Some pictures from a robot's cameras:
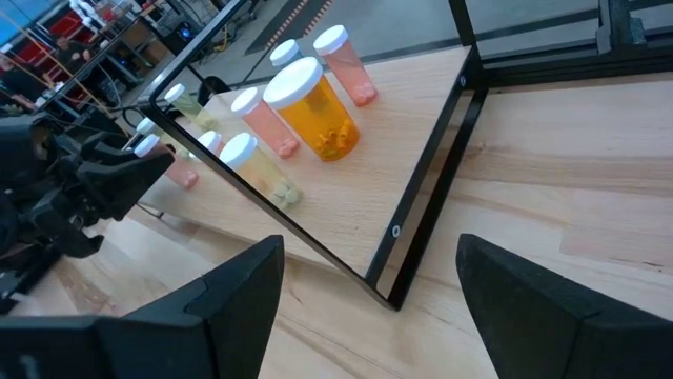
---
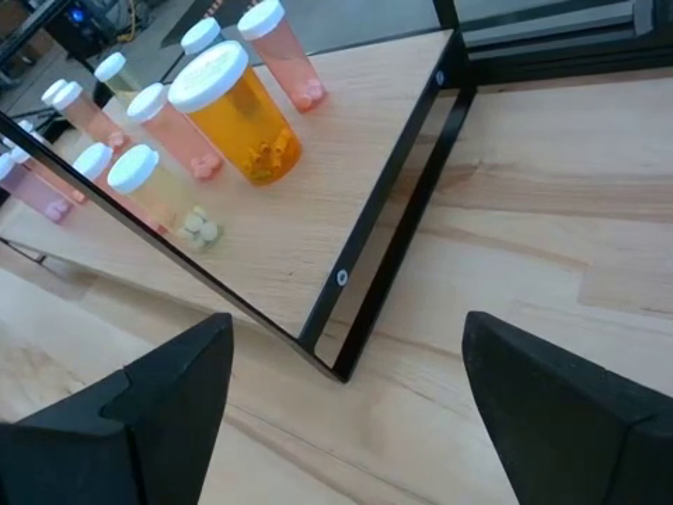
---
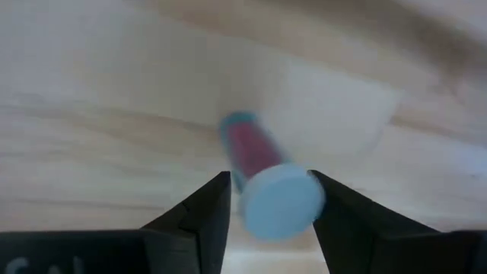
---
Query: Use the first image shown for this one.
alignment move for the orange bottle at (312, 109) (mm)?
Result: left: 24 millimetres, up: 27 millimetres
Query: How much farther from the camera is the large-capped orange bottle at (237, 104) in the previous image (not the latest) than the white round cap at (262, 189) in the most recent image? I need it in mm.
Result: 129 millimetres
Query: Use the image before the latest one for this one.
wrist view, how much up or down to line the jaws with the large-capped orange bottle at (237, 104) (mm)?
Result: up: 45 millimetres
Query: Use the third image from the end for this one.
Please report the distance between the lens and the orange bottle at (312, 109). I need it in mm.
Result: about 212 millimetres
